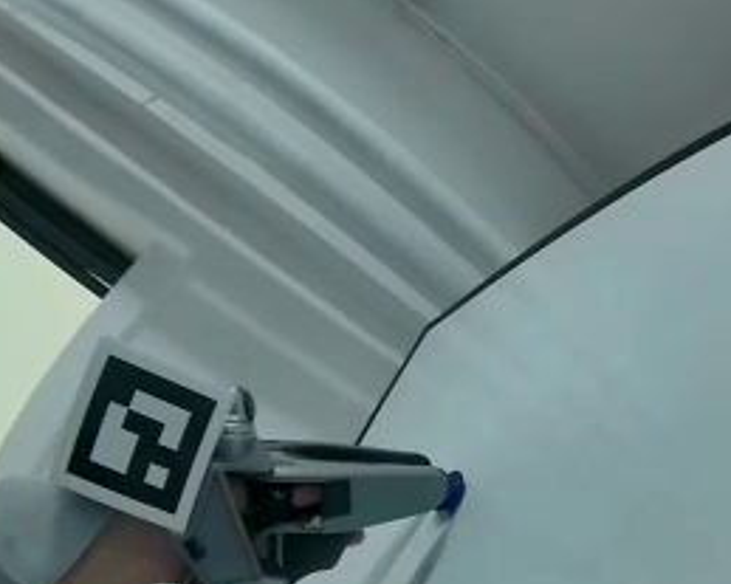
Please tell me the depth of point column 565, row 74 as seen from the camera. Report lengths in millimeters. roughly 1810 mm
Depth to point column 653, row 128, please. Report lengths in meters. roughly 1.688 m
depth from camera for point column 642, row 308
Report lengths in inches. roughly 8.1 in
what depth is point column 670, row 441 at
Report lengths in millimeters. roughly 124 mm
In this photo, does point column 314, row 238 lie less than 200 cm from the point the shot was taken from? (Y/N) Y
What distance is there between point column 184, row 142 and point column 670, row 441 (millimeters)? roughly 1451 mm
